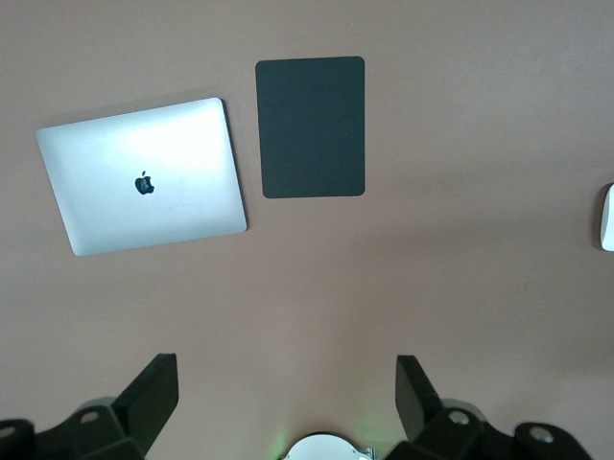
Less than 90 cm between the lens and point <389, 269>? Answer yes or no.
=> Yes
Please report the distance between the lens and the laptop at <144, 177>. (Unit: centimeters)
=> 59.4 cm
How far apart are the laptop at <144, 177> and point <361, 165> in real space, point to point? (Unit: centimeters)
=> 34.7 cm
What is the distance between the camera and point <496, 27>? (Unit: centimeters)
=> 53.8 cm
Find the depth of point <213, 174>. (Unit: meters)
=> 0.589 m
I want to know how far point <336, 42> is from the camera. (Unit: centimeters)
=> 54.7 cm
